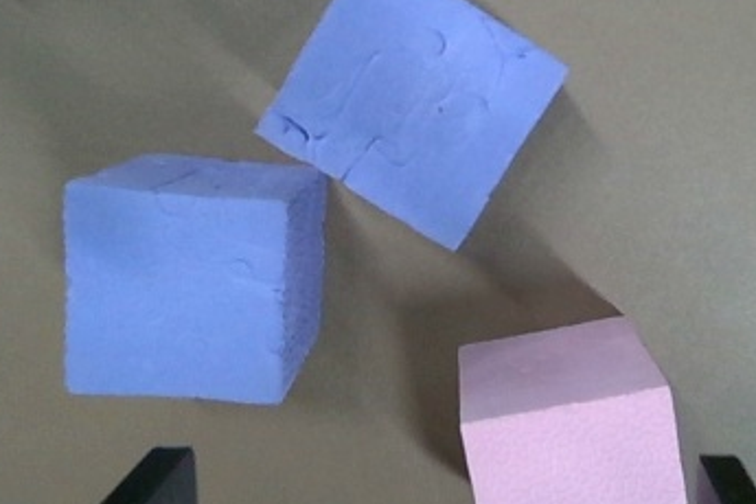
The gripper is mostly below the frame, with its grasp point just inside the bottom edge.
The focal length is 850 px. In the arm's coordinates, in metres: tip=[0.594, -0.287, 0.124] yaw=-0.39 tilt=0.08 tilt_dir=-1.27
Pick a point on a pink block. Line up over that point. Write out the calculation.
Pink block: pixel (568, 426)
Where the gripper would land: (451, 302)
Offset right in the picture ≈ 0.033 m
Offset up in the picture ≈ -0.018 m
Picture right, in the arm's axes = (cos(yaw), sin(yaw)) = (cos(-0.39), sin(-0.39)) = (0.925, -0.380)
Picture up, in the arm's axes = (-sin(yaw), cos(yaw)) = (0.380, 0.925)
Move = offset right * picture right + offset up * picture up = 0.033 * (0.925, -0.380) + (-0.018) * (0.380, 0.925) = (0.024, -0.029) m
Target = tip + move = (0.594, -0.287) + (0.024, -0.029) = (0.618, -0.316) m
Distance to move = sqrt(0.024^2 + (-0.029)^2) = 0.038 m
Lined up to begin with (within 0.02 m)? 0.038 >= 0.02, so no
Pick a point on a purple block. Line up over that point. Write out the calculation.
Purple block: pixel (413, 97)
Where the gripper would land: (451, 302)
Offset right in the picture ≈ -0.008 m
Offset up in the picture ≈ 0.074 m
Picture right, in the arm's axes = (cos(yaw), sin(yaw)) = (cos(-0.39), sin(-0.39)) = (0.925, -0.380)
Picture up, in the arm's axes = (-sin(yaw), cos(yaw)) = (0.380, 0.925)
Move = offset right * picture right + offset up * picture up = -0.008 * (0.925, -0.380) + 0.074 * (0.380, 0.925) = (0.021, 0.071) m
Target = tip + move = (0.594, -0.287) + (0.021, 0.071) = (0.615, -0.216) m
Distance to move = sqrt(0.021^2 + 0.071^2) = 0.074 m
Lined up to begin with (within 0.02 m)? 0.074 >= 0.02, so no
